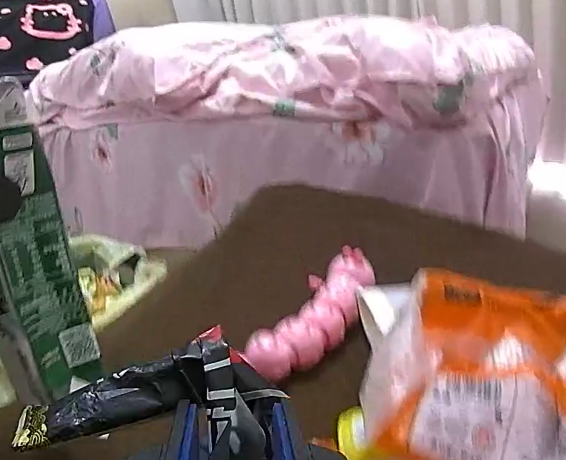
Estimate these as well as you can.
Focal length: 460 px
From the viewpoint, the pink toy at column 322, row 313 is farther than the black crumpled wrapper at column 152, row 389 by approximately 174 millimeters.
The table at column 455, row 247 sits 450 millimeters from the camera.
Going straight from the black crumpled wrapper at column 152, row 389 to the orange carton at column 485, row 374 covers 184 millimeters.
In camera coordinates, the orange carton at column 485, row 374 has a depth of 230 millimeters.
Comparing how far the point at column 436, row 203 and the point at column 405, row 380 are from the camera, the nearer is the point at column 405, row 380.
The estimated depth of the point at column 295, row 92 from the camera is 661 millimeters.
